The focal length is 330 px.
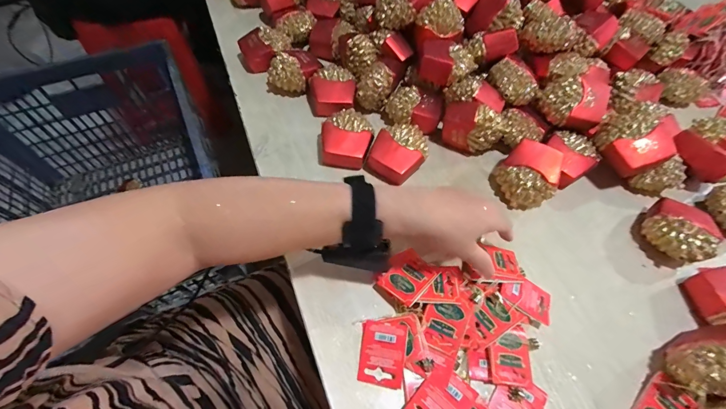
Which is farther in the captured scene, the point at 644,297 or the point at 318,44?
the point at 318,44

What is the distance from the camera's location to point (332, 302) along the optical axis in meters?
0.373

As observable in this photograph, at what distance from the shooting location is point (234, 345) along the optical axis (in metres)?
0.460

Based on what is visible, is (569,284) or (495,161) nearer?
(569,284)

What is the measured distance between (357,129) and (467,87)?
0.553ft

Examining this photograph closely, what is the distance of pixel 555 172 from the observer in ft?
1.371

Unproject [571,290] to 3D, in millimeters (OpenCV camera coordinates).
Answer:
(249, 103, 392)

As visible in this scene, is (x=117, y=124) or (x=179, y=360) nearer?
(x=179, y=360)

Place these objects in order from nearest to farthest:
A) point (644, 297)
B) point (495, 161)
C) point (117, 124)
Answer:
1. point (644, 297)
2. point (495, 161)
3. point (117, 124)

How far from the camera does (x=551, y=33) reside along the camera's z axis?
469mm

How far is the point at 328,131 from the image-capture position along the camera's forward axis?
0.450 m

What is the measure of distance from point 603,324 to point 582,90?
0.997ft

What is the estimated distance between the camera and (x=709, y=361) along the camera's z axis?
1.001 feet

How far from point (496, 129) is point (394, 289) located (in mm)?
260

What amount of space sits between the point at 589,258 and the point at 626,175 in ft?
0.428

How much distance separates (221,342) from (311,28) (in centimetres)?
52.5

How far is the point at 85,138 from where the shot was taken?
1197 millimetres

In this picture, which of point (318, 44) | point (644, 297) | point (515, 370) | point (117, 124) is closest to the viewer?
point (515, 370)

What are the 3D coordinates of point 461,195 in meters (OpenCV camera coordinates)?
(0.102, -0.009, 0.338)

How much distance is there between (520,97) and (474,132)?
0.316ft

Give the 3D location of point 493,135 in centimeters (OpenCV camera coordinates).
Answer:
(18.0, -9.6, 45.3)

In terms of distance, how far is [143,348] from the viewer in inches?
15.75

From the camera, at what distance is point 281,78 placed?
0.513m
